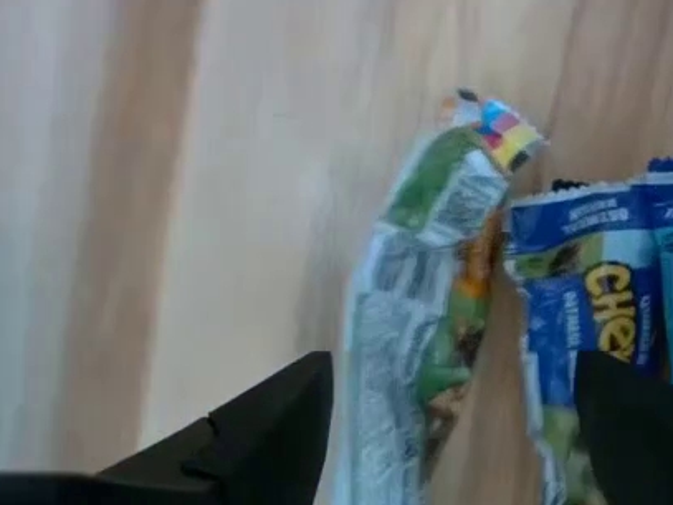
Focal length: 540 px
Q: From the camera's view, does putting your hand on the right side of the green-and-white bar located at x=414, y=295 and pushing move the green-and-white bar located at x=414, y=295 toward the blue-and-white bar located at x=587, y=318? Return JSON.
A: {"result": "no"}
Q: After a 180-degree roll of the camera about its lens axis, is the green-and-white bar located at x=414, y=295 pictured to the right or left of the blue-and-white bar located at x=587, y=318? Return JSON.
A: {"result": "right"}
